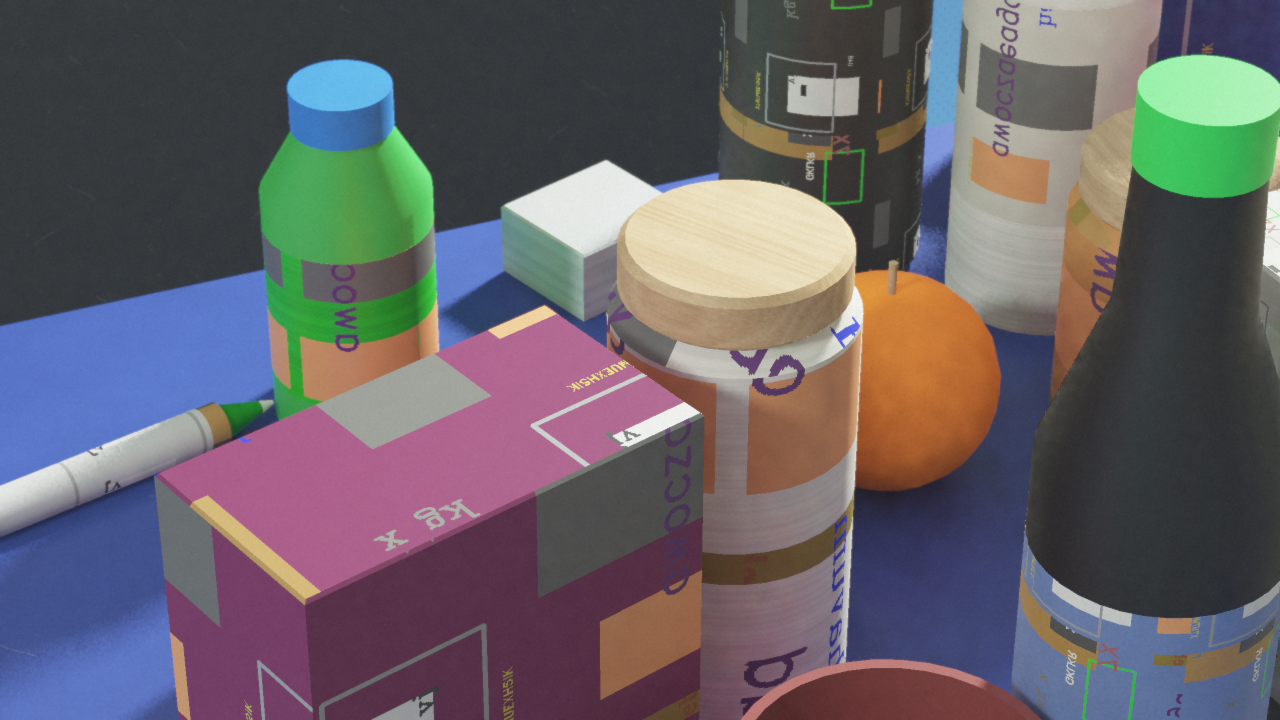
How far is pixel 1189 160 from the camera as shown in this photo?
0.65 meters

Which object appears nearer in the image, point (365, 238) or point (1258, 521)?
point (1258, 521)

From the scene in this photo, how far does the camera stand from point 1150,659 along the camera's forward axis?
0.70m

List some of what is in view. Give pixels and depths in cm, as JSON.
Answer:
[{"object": "block", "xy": [572, 236], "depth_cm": 99.8}, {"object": "bottle", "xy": [1166, 435], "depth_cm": 67.8}]

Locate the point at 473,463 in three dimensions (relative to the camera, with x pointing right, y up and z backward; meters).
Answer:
(-0.036, -0.023, -0.689)

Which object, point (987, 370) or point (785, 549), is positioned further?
point (987, 370)

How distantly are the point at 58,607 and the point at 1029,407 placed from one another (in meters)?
0.30

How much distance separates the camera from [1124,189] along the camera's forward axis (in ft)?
2.91

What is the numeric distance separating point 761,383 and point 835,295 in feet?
0.09

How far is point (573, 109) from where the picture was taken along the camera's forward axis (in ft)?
4.86

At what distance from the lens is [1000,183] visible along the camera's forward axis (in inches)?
38.29

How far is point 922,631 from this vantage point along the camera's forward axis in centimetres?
87.4

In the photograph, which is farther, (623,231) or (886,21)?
(886,21)

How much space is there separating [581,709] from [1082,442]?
13.1cm

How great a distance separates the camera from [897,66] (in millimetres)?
971

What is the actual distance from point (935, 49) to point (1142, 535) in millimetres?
2355

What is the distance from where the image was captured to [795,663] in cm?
80.0

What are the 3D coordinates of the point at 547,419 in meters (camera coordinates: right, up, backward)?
(-0.021, -0.013, -0.703)
